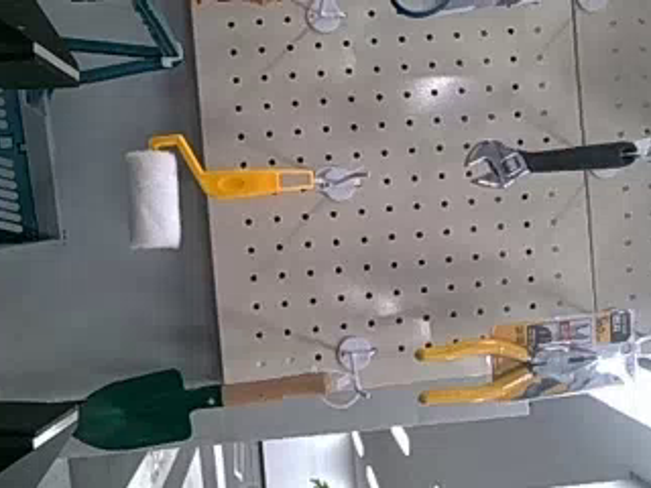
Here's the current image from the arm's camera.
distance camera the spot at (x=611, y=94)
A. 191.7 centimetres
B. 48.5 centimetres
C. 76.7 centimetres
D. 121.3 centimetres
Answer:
B
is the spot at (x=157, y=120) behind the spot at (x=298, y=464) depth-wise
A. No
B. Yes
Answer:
A
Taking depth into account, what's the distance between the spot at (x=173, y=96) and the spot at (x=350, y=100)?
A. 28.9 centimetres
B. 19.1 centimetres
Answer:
B
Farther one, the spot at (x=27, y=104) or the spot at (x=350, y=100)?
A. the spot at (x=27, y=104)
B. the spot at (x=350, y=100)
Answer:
B
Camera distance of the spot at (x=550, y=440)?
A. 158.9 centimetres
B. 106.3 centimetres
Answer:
A
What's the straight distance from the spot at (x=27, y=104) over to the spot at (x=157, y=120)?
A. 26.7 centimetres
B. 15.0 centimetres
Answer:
B
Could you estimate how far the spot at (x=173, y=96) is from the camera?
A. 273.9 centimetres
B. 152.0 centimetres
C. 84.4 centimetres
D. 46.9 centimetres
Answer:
D
